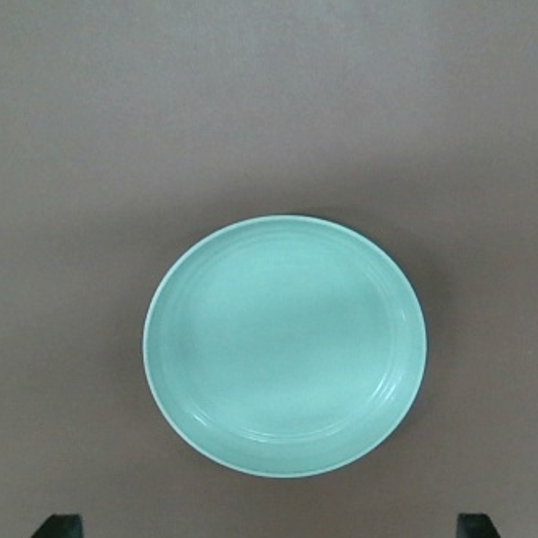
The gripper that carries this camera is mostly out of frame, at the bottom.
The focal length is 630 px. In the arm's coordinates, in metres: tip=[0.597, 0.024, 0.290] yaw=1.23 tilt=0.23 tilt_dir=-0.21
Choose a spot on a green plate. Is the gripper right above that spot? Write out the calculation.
Green plate: pixel (286, 330)
Spot straight below the gripper: (282, 248)
Offset right in the picture: about 0.000 m
Offset up in the picture: about -0.060 m
Picture right, in the arm's axes = (cos(yaw), sin(yaw)) = (cos(1.23), sin(1.23)) = (0.334, 0.942)
Picture up, in the arm's axes = (-sin(yaw), cos(yaw)) = (-0.942, 0.334)
Move = offset right * picture right + offset up * picture up = 0.000 * (0.334, 0.942) + (-0.060) * (-0.942, 0.334) = (0.057, -0.020) m
New position = tip + move = (0.597, 0.024) + (0.057, -0.020) = (0.654, 0.004) m
Distance to move = sqrt(0.057^2 + (-0.020)^2) = 0.060 m
Lined up (within 0.02 m)? 0.060 >= 0.02, so no
